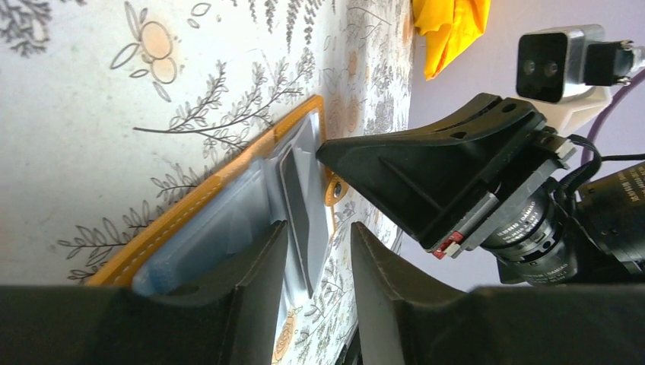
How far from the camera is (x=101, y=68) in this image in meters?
0.077

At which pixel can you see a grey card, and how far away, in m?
[299, 217], 0.175 m

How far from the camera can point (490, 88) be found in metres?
0.564

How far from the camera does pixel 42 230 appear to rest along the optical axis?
7.0cm

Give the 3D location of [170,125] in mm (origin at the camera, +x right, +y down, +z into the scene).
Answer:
(-46, -18, 98)

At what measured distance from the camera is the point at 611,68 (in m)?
0.180

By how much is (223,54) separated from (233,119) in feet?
0.076

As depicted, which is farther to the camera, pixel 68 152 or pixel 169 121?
pixel 169 121

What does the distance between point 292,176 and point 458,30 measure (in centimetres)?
49.0

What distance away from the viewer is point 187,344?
0.158 ft

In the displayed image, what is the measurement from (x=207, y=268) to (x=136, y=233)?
0.024m

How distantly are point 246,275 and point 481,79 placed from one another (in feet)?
1.972

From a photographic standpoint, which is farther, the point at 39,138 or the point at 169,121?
the point at 169,121

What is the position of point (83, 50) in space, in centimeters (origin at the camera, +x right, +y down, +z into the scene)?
(-5.4, -3.0, 7.3)

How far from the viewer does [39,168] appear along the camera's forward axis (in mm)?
68

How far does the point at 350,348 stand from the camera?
363mm

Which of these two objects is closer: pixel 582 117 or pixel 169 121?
pixel 169 121

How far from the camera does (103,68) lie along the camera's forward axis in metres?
0.077
